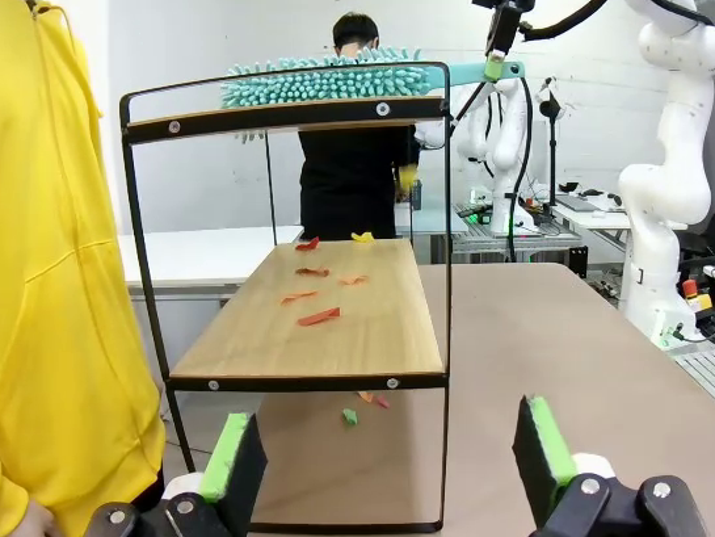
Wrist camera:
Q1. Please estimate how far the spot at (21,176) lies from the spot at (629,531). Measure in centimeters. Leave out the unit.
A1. 50.0

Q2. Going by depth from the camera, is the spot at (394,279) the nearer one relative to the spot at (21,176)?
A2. no

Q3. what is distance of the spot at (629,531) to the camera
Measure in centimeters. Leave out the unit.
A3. 8.5

